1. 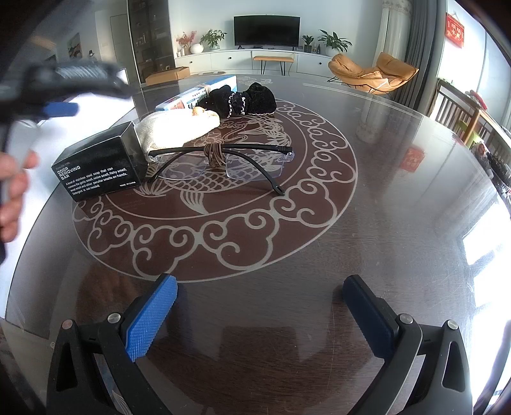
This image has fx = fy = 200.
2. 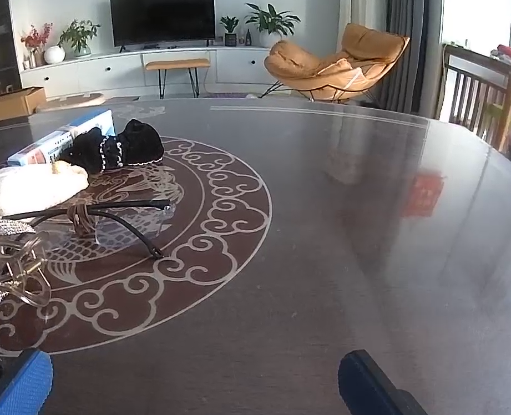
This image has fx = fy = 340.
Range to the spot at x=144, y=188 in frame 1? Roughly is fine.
I'd estimate 170 mm.
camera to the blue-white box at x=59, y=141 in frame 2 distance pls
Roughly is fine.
I'd say 305 mm.
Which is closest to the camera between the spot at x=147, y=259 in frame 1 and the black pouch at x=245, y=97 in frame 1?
The spot at x=147, y=259 in frame 1 is the nearer one.
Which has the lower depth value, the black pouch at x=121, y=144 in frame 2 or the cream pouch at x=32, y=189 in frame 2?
Looks like the cream pouch.
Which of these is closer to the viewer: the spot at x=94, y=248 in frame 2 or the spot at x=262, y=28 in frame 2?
The spot at x=94, y=248 in frame 2 is in front.
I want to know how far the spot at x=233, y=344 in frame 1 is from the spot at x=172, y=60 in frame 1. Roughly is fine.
Best guess: 3620 mm.
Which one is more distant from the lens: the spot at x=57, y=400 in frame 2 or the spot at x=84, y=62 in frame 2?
The spot at x=84, y=62 in frame 2, I'd say.
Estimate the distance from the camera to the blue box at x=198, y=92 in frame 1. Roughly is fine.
Depth: 219 mm.
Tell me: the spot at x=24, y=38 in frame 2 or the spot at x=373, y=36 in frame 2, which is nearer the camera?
The spot at x=373, y=36 in frame 2, I think.
